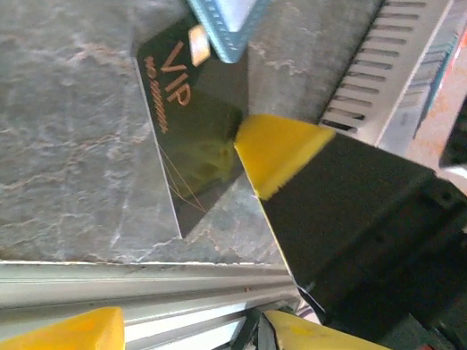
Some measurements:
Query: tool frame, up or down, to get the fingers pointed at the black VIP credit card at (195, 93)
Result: Shift up.
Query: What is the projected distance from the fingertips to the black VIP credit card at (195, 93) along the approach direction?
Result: About 0.052 m along the axis.
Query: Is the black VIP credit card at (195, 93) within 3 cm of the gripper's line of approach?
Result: No.
